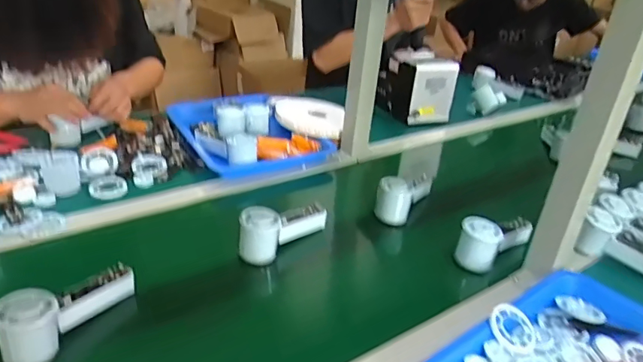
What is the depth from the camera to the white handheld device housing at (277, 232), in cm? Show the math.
Edge pixels: (239, 226), (325, 226)
Actual span parallel to the image plane: about 12.7 cm
Span in the image = 325 - 239 = 86 px
Focal length: about 490 px
Depth = focal length * actual span / span in the image = 490 * 12.7 / 86 = 72.4 cm
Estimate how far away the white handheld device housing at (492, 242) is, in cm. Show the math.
Edge pixels: (458, 240), (529, 240)
Actual span parallel to the image plane: about 10.8 cm
Span in the image = 529 - 458 = 71 px
Depth = focal length * actual span / span in the image = 490 * 10.8 / 71 = 74.5 cm
